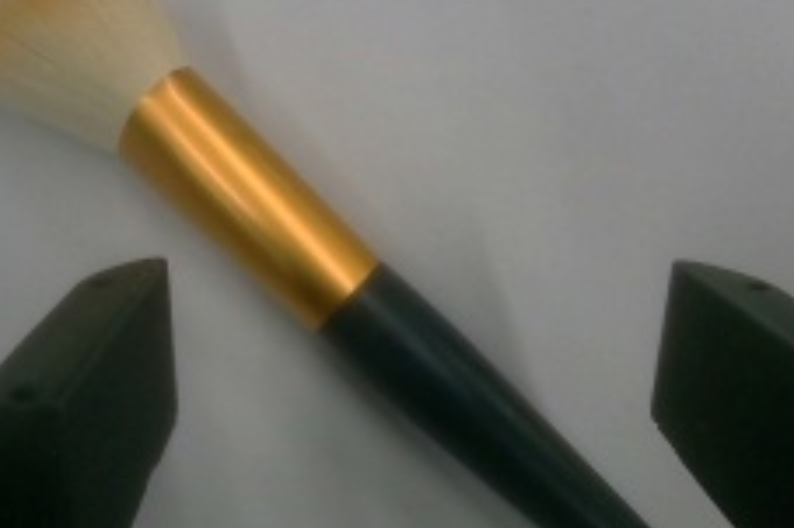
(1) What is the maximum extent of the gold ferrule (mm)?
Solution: About 46 millimetres.
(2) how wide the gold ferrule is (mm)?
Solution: Looks like 17 millimetres.
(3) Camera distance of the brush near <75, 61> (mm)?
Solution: Depth: 119 millimetres.
